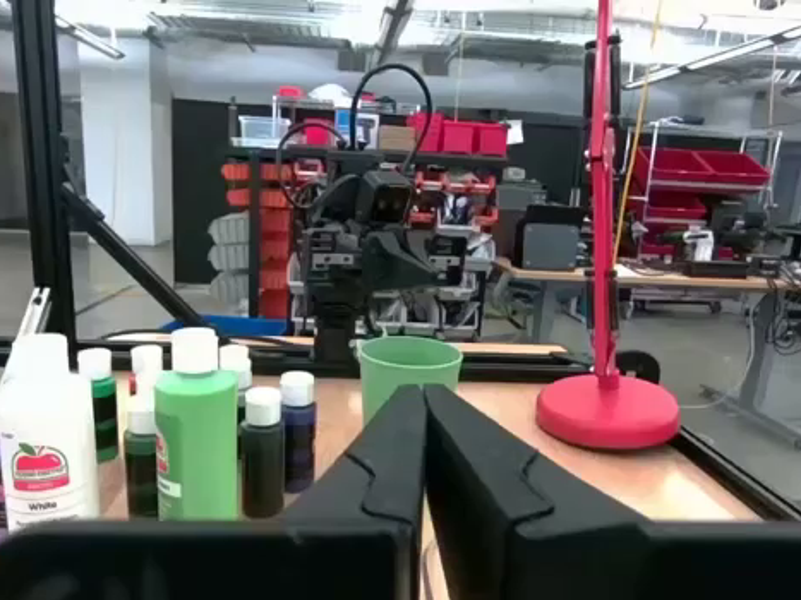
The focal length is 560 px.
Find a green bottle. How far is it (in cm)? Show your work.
Pixel: (196, 391)
Opposite edges: (156, 423), (235, 423)
Size in the image = 235 - 156 = 79 px
True size ≈ 4.6 cm
Distance from the camera = focal length · true size / size in the image = 560 · 4.6 / 79 = 32.6 cm
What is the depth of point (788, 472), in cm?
224.0
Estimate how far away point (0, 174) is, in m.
4.833
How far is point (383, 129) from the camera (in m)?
2.277
